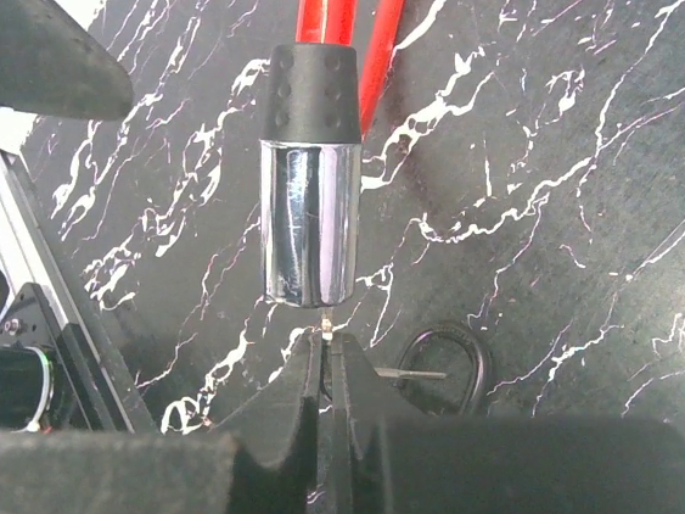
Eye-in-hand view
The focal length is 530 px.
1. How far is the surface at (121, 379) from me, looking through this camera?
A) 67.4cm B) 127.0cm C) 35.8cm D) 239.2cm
C)
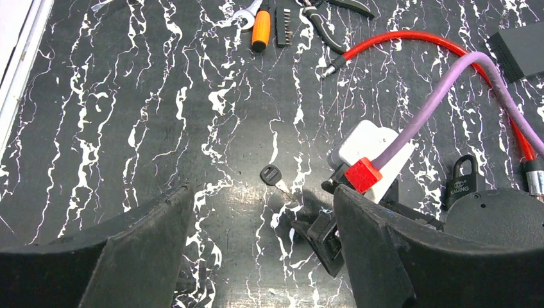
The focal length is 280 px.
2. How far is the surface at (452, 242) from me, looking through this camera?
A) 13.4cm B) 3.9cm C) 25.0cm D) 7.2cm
D)
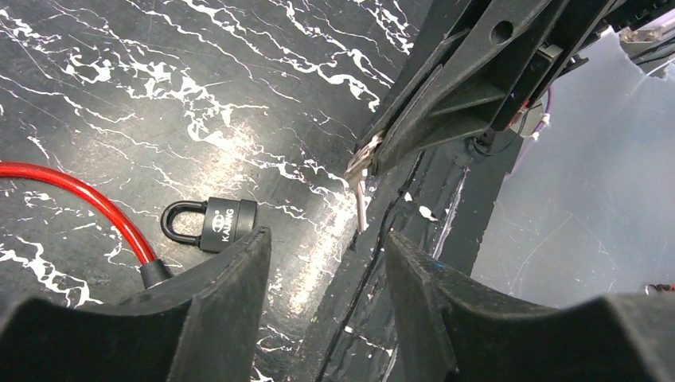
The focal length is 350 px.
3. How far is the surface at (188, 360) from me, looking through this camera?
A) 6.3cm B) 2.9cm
A)
